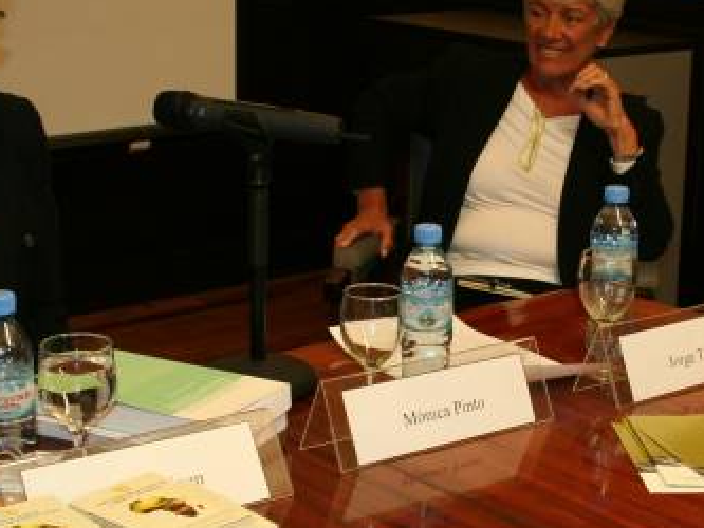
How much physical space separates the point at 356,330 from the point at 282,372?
0.41 ft

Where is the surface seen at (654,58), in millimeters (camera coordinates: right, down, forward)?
(911, -621, 4570)

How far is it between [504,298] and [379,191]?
35 centimetres

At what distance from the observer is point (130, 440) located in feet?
5.55

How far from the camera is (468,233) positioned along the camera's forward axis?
316 cm

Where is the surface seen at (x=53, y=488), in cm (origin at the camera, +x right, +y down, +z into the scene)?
(-30, 23, 159)

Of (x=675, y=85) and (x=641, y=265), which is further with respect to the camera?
(x=675, y=85)

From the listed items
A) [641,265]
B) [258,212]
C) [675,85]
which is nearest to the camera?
[258,212]

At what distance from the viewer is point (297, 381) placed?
6.93ft

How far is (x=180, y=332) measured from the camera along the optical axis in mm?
4894

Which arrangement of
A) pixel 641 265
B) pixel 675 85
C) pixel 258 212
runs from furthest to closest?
1. pixel 675 85
2. pixel 641 265
3. pixel 258 212

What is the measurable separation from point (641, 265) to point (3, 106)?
1.29m

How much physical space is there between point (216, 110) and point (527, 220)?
123 cm

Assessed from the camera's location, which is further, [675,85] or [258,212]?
[675,85]

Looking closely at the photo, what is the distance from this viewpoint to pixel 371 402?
1835 millimetres

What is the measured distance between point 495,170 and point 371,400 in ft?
4.66

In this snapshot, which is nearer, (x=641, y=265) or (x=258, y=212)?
(x=258, y=212)

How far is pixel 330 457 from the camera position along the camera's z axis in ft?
6.16

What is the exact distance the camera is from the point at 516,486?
1783 millimetres

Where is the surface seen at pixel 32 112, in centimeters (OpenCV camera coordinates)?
(-52, -25, 252)

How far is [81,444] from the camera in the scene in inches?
71.3

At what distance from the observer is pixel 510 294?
9.98 ft

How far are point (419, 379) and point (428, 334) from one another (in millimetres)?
211
